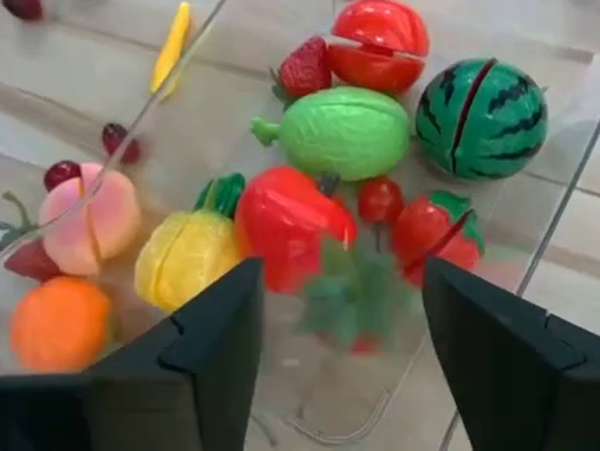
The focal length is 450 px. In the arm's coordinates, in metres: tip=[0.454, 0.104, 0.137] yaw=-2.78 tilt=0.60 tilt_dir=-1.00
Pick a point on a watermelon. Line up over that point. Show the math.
Watermelon: at (480, 117)
Spot straight below the gripper: (369, 290)
Gap right in the picture ~ 0.053 m
Gap up in the picture ~ 0.076 m
Picture right, in the arm's axes = (cos(yaw), sin(yaw)) = (cos(-2.78), sin(-2.78)) = (-0.935, -0.354)
Picture up, in the arm's axes = (-sin(yaw), cos(yaw)) = (0.354, -0.935)
Move = gap right * picture right + gap up * picture up = 0.053 * (-0.935, -0.354) + 0.076 * (0.354, -0.935) = (-0.023, -0.090) m
Goal = tip + move = (0.454, 0.104) + (-0.023, -0.090) = (0.431, 0.014) m
Length of the move = sqrt((-0.023)**2 + (-0.090)**2) = 0.093 m
Lined up before the move (within 0.02 m)? 0.093 >= 0.02, so no
